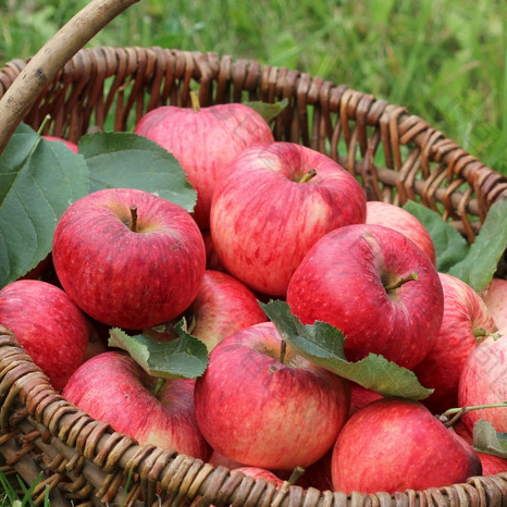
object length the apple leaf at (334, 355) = 79 millimeters.
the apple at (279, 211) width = 74 millimeters.
